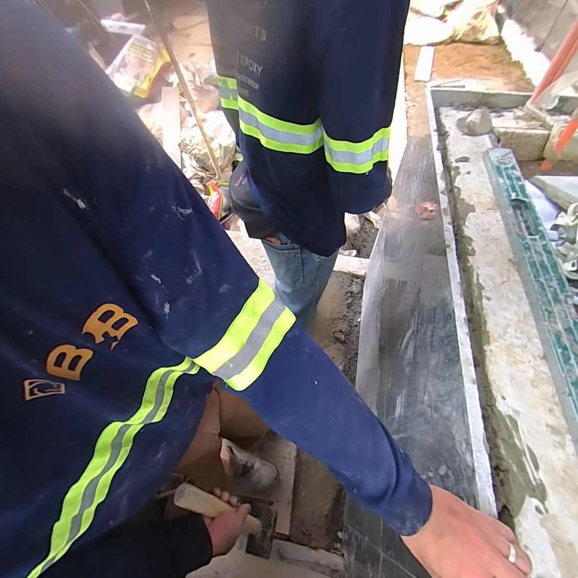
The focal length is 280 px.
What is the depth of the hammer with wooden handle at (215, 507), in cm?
49.0
